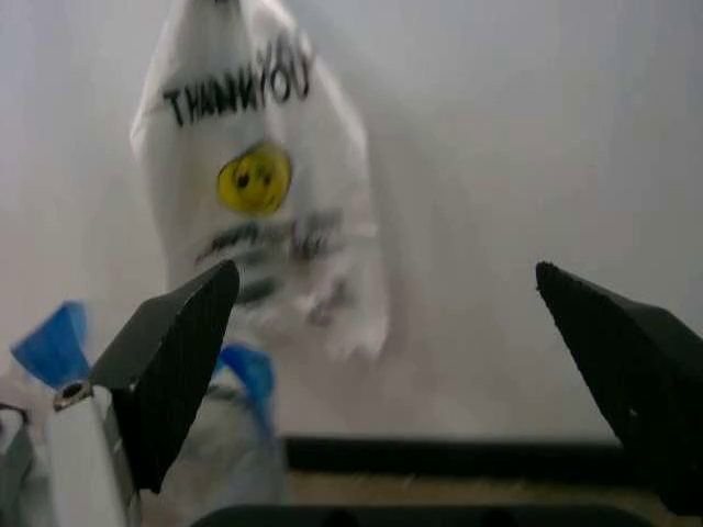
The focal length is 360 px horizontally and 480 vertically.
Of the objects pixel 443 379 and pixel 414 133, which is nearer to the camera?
pixel 414 133

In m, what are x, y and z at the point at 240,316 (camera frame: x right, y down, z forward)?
(-0.150, 0.051, 0.497)

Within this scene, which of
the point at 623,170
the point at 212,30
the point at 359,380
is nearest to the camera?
the point at 623,170

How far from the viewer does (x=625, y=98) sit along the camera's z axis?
1.089 feet

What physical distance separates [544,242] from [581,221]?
0.125 ft

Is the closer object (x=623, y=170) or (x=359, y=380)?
(x=623, y=170)

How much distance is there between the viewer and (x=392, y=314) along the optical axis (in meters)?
0.459

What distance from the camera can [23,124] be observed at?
1.825ft

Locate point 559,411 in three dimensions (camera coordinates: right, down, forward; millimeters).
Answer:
(257, 131, 429)

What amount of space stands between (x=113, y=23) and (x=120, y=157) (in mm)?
134

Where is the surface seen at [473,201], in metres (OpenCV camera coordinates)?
(0.140, -0.055, 0.395)

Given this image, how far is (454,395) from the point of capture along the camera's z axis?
1.523ft

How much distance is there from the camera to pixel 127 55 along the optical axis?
47.1 cm

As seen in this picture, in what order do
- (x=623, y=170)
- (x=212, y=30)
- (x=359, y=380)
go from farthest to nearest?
(x=359, y=380)
(x=212, y=30)
(x=623, y=170)

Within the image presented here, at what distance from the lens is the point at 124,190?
0.533m

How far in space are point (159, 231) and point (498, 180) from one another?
40.0 centimetres

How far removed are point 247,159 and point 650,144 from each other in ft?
1.421

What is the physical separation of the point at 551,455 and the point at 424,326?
0.655 ft

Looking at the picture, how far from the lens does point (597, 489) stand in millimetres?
432

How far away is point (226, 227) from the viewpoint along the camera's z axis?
48.1 cm

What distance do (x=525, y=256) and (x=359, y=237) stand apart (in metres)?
0.186

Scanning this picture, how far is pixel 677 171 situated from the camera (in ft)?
1.099

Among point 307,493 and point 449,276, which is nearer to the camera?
point 449,276
